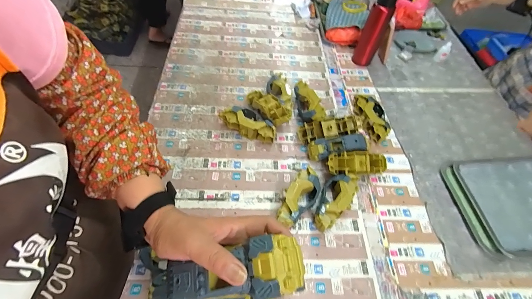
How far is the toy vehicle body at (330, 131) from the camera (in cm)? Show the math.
Edge pixels: (297, 136), (361, 119)
True size ≈ 18.6 cm
Apparent size = √((361 - 297)² + (136 - 119)²) = 66 px
Focal length ≈ 250 px
Distance from the camera = focal length · true size / apparent size = 250 · 18.6 / 66 = 70.5 cm
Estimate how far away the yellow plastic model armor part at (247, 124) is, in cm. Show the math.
Edge pixels: (223, 110), (275, 139)
True size ≈ 17.2 cm
Apparent size = √((275 - 223)² + (139 - 110)²) = 60 px
Distance from the camera = focal length · true size / apparent size = 250 · 17.2 / 60 = 71.7 cm
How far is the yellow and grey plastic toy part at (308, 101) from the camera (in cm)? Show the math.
Edge pixels: (300, 80), (310, 122)
True size ≈ 13.4 cm
Apparent size = √((310 - 300)² + (122 - 80)²) = 43 px
Distance from the camera = focal length · true size / apparent size = 250 · 13.4 / 43 = 77.9 cm
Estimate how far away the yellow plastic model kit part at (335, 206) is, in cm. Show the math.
Edge pixels: (346, 174), (321, 232)
True size ≈ 15.2 cm
Apparent size = √((346 - 321)² + (232 - 174)²) = 63 px
Distance from the camera = focal length · true size / apparent size = 250 · 15.2 / 63 = 60.3 cm
